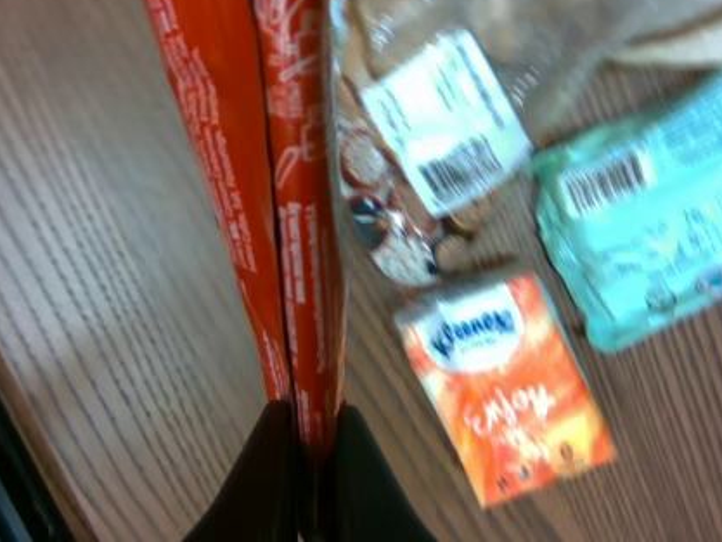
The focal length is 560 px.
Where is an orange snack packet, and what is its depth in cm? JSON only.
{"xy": [492, 361], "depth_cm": 19.2}
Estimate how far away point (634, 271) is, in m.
0.191
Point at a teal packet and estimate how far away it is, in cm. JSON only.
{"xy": [715, 187], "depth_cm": 17.9}
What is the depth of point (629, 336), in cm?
19.8
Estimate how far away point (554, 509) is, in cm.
22.3
